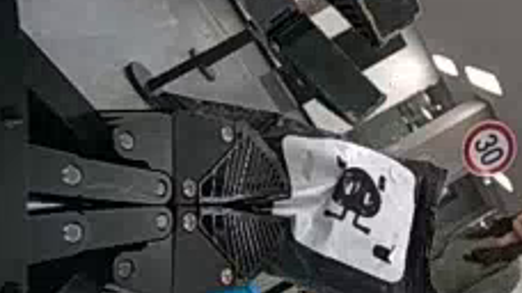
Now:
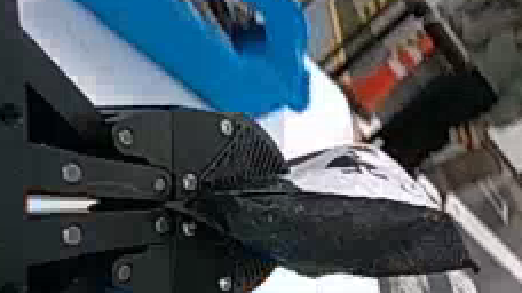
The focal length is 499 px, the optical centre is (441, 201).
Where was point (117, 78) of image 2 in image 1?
out of view
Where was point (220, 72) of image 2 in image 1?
out of view
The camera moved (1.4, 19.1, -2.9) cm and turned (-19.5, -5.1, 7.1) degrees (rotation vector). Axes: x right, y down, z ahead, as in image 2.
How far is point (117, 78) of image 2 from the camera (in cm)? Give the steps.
In image 1: out of view, so can't triangulate
Depth ≈ 39.9 cm
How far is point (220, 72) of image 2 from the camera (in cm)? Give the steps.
In image 1: out of view, so can't triangulate
Depth ≈ 46.0 cm
